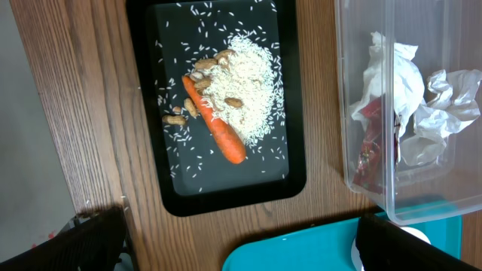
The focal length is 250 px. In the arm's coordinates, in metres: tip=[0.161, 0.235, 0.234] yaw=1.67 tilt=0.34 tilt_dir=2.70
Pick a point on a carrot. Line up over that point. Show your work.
Carrot: at (230, 144)
Where the gripper would land: (208, 132)
Gap right in the image ~ 0.026 m
Gap up in the image ~ -0.013 m
Image right, in the arm's axes = (cos(yaw), sin(yaw)) = (cos(1.67), sin(1.67)) = (-0.099, 0.995)
Image up, in the arm's axes = (-sin(yaw), cos(yaw)) = (-0.995, -0.099)
Move = gap right * image right + gap up * image up = 0.026 * (-0.099, 0.995) + (-0.013) * (-0.995, -0.099) = (0.010, 0.027) m
Target = tip + move = (0.161, 0.235) + (0.010, 0.027) = (0.171, 0.262) m
Distance to move = sqrt(0.010**2 + 0.027**2) = 0.029 m
Lined up to begin with (within 0.02 m)? 0.029 >= 0.02, so no
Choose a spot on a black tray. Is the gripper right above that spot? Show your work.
Black tray: at (228, 185)
Where the gripper would land: (208, 132)
Gap right in the image ~ 0.027 m
Gap up in the image ~ -0.077 m
Image right, in the arm's axes = (cos(yaw), sin(yaw)) = (cos(1.67), sin(1.67)) = (-0.099, 0.995)
Image up, in the arm's axes = (-sin(yaw), cos(yaw)) = (-0.995, -0.099)
Move = gap right * image right + gap up * image up = 0.027 * (-0.099, 0.995) + (-0.077) * (-0.995, -0.099) = (0.074, 0.034) m
Target = tip + move = (0.161, 0.235) + (0.074, 0.034) = (0.235, 0.269) m
Distance to move = sqrt(0.074**2 + 0.034**2) = 0.081 m
Lined up (within 0.02 m)? 0.081 >= 0.02, so no
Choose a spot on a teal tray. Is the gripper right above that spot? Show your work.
Teal tray: at (313, 248)
Where the gripper would land: (208, 132)
Gap right in the image ~ 0.166 m
Gap up in the image ~ -0.191 m
Image right, in the arm's axes = (cos(yaw), sin(yaw)) = (cos(1.67), sin(1.67)) = (-0.099, 0.995)
Image up, in the arm's axes = (-sin(yaw), cos(yaw)) = (-0.995, -0.099)
Move = gap right * image right + gap up * image up = 0.166 * (-0.099, 0.995) + (-0.191) * (-0.995, -0.099) = (0.174, 0.184) m
Target = tip + move = (0.161, 0.235) + (0.174, 0.184) = (0.335, 0.419) m
Distance to move = sqrt(0.174**2 + 0.184**2) = 0.253 m
Lined up (within 0.02 m)? 0.253 >= 0.02, so no
